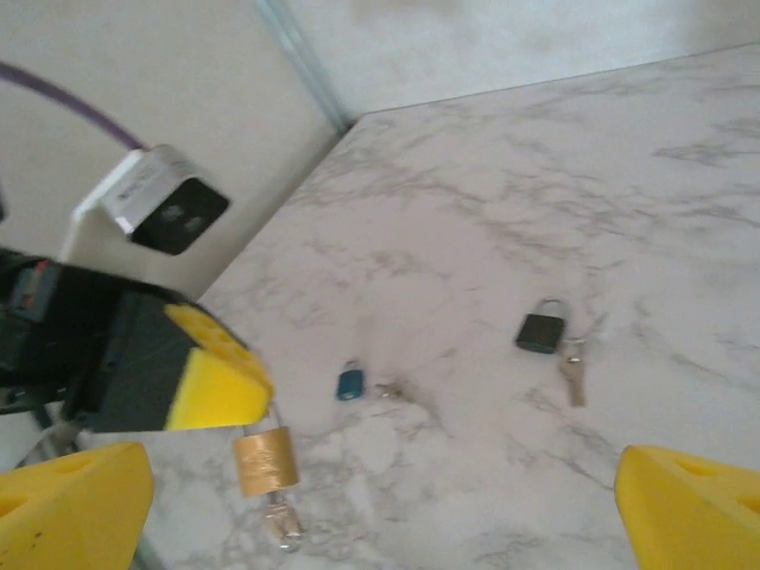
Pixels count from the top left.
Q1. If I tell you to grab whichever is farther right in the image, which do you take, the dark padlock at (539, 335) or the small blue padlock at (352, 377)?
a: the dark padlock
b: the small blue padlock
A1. a: the dark padlock

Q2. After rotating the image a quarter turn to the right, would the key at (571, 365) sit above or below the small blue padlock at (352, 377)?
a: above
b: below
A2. b: below

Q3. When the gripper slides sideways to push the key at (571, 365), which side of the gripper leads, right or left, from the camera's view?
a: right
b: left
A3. a: right

